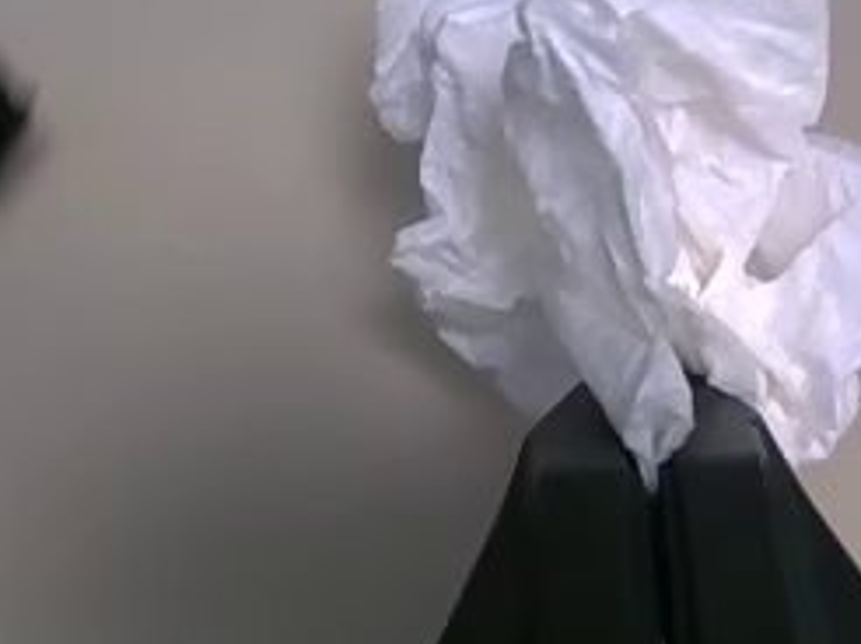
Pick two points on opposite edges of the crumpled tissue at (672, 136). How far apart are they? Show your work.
True size: about 4.4 cm
Edge pixels: (421, 303), (827, 34)
Size in pixels = sqrt((827 - 421)^2 + (303 - 34)^2) = 487 px
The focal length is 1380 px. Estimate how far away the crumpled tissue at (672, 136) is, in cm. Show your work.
Distance = focal length * true size / size in pixels = 1380 * 4.4 / 487 = 12.5 cm
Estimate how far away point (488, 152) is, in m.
0.123
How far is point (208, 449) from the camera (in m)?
0.147
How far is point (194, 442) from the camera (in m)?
0.147
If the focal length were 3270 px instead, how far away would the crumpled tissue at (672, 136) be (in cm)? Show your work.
Distance = focal length * true size / size in pixels = 3270 * 4.4 / 487 = 29.5 cm
